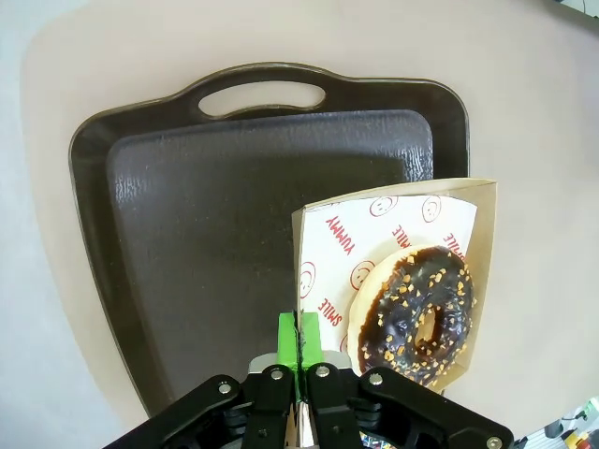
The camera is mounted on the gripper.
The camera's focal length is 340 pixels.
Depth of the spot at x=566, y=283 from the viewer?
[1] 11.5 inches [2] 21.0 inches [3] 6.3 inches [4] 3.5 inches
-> 1
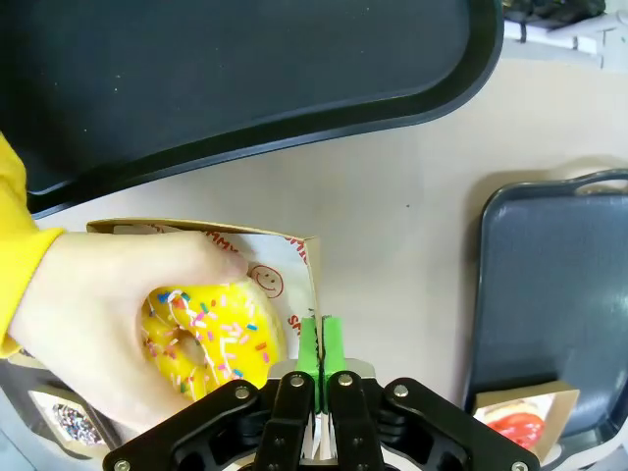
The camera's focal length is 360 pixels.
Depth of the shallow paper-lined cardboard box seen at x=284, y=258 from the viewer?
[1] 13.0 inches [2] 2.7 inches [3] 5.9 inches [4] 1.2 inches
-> 3
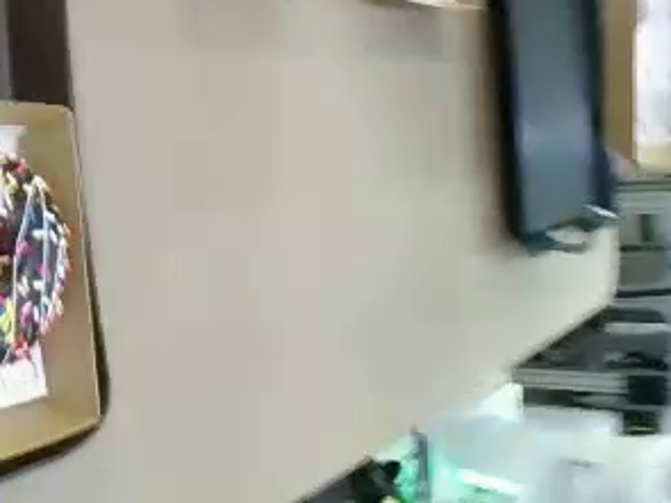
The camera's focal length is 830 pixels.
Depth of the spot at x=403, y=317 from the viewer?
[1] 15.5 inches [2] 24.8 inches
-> 2
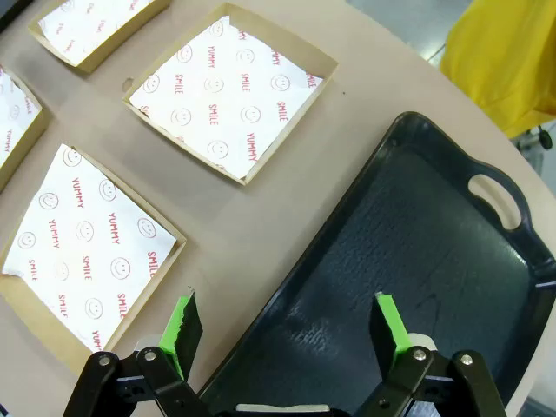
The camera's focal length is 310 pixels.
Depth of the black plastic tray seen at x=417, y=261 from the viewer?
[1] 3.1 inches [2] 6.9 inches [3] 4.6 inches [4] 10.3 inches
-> 4
